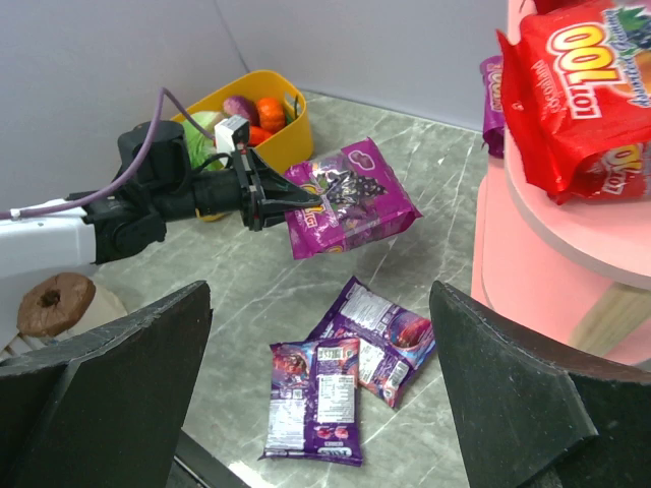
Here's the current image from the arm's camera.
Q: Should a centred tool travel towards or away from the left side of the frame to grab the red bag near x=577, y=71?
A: away from
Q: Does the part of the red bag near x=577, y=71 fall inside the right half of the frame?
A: yes
